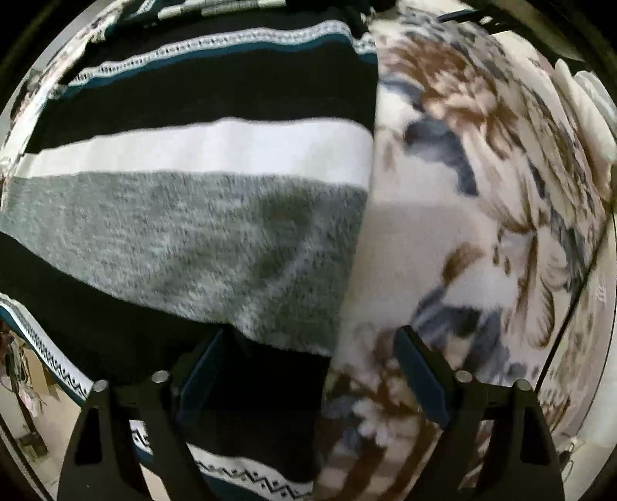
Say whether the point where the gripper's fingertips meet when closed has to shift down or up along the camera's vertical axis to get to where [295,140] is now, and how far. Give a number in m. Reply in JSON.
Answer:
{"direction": "up", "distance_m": 0.095}

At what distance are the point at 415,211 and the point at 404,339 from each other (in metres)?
0.066

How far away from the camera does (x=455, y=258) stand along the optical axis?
0.115m

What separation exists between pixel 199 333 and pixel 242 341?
0.86 inches

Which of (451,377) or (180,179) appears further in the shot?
(180,179)

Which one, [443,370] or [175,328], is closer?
[443,370]

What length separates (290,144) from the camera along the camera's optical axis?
11.0 centimetres

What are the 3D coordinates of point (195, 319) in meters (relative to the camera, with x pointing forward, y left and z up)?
(0.102, 0.055, -0.030)

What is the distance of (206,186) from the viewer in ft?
0.349

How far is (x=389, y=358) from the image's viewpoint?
0.108 metres

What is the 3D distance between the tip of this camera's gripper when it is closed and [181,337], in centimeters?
7.0

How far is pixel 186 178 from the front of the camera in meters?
0.107

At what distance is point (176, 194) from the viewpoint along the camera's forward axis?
0.348ft

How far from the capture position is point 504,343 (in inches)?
4.29

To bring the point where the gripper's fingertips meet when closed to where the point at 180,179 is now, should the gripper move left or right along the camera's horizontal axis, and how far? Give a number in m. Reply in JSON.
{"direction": "left", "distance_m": 0.068}

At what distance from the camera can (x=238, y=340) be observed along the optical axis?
0.103m

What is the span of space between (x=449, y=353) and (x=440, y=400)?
0.060 m

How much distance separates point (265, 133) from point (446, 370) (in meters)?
0.138

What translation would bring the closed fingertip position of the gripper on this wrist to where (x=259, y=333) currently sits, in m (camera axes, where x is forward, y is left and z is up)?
(-0.029, 0.023, 0.001)

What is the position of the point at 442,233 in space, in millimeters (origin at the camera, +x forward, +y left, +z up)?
(116, -73, 14)

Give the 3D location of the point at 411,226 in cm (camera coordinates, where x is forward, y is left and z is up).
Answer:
(11.5, -5.3, 1.6)

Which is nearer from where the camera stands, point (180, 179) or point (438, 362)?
point (438, 362)

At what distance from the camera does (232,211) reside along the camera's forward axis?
4.16 inches

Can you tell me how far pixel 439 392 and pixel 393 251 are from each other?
0.070 meters

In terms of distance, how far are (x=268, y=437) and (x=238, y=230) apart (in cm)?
10.9
